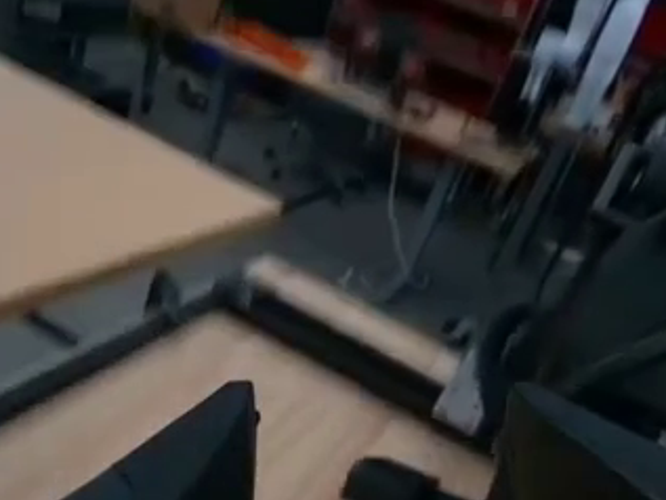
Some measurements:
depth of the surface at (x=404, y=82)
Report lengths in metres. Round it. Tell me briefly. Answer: Roughly 3.0 meters from the viewpoint.
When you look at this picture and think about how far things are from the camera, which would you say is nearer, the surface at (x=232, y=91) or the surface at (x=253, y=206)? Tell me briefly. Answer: the surface at (x=253, y=206)
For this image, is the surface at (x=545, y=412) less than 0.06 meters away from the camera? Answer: no
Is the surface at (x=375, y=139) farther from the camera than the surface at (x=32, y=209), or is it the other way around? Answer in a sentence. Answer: The surface at (x=375, y=139) is further.
